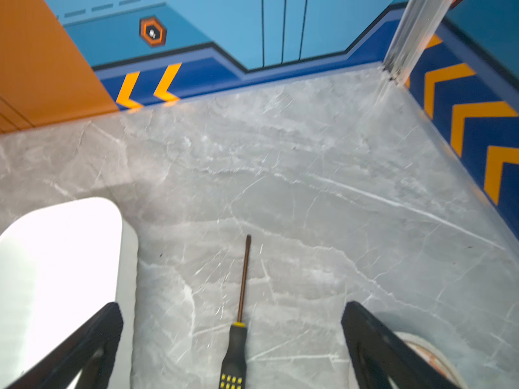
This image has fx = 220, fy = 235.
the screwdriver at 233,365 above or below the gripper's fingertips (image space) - below
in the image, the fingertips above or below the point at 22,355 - above
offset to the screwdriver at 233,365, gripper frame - 0.2 cm to the left; 15.3 cm down; 5.6 cm forward
